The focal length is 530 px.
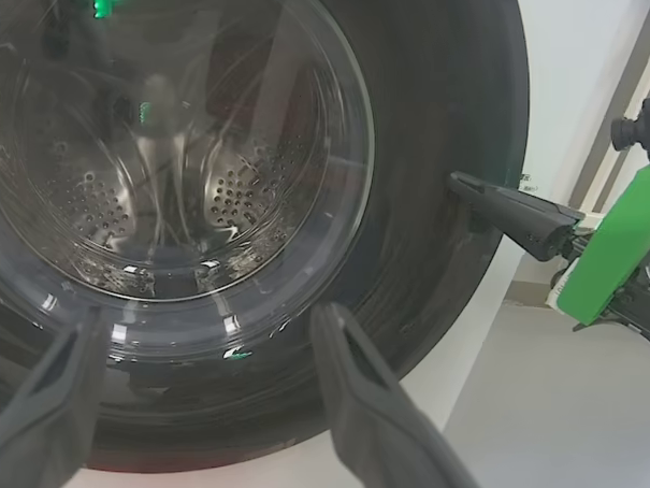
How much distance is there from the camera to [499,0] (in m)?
0.355

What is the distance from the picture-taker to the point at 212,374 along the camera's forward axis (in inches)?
16.85

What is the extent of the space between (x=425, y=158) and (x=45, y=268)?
30.5 centimetres

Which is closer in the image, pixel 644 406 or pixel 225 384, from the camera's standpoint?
pixel 225 384

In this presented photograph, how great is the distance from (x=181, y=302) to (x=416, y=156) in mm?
220

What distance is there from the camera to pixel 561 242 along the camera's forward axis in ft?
1.206

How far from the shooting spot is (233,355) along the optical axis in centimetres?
43.5

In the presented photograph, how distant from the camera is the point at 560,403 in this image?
4.085 ft

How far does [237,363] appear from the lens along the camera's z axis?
1.427 ft

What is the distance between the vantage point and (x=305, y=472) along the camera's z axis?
0.489 m

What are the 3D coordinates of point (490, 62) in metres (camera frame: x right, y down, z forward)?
(0.104, -0.117, 0.371)

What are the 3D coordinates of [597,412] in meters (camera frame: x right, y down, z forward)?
(0.596, 0.376, 1.275)

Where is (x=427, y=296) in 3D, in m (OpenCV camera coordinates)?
(0.079, 0.042, 0.440)

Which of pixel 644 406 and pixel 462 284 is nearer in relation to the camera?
pixel 462 284

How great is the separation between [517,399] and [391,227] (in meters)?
0.916

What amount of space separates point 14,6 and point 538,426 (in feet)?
3.805

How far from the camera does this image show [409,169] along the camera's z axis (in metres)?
0.409

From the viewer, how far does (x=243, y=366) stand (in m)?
0.436

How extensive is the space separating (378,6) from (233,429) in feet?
1.101

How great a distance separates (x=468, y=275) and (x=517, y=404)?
0.852 metres
